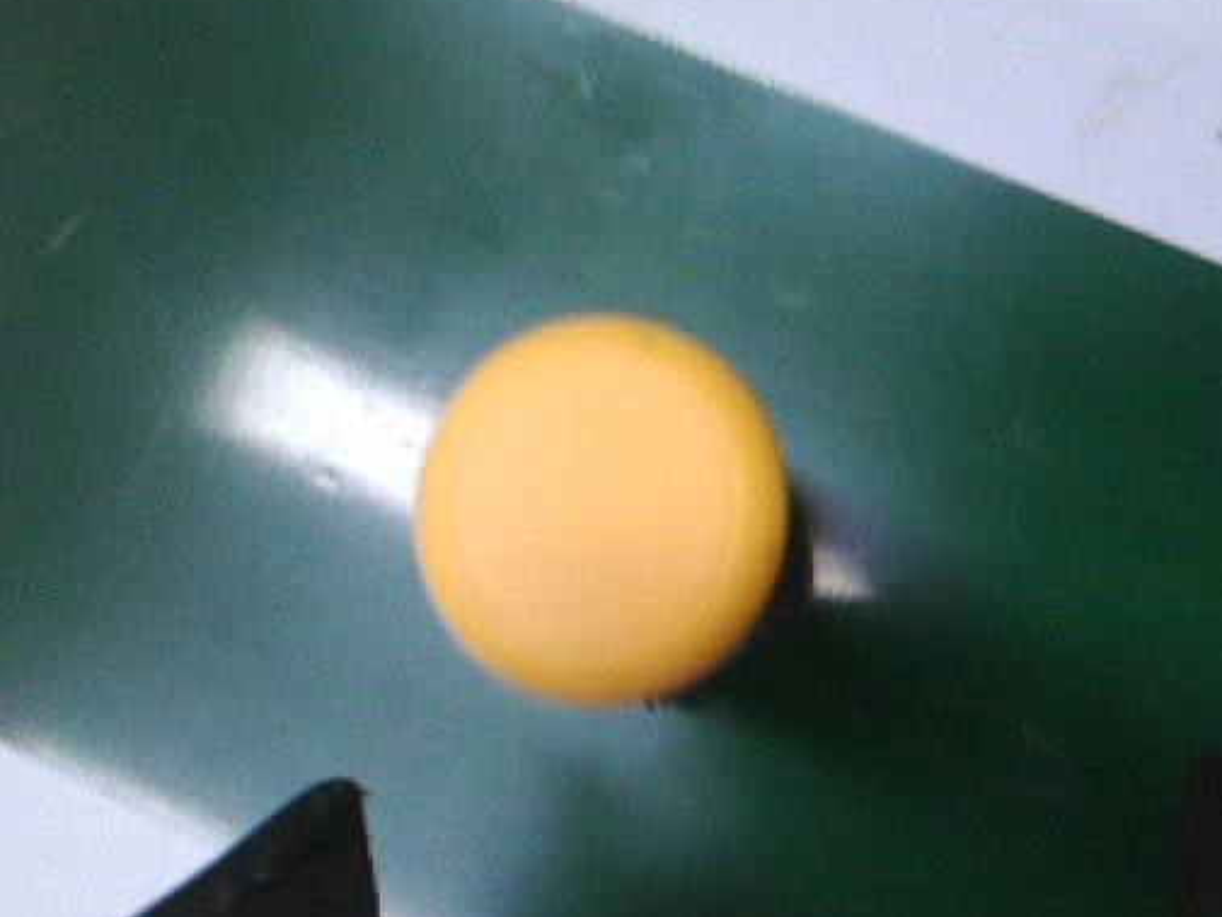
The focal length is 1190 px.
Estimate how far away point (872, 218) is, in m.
0.19
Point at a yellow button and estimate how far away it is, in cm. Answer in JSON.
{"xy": [606, 514], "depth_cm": 11.4}
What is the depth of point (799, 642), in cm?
18.9
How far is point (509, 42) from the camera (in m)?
0.20
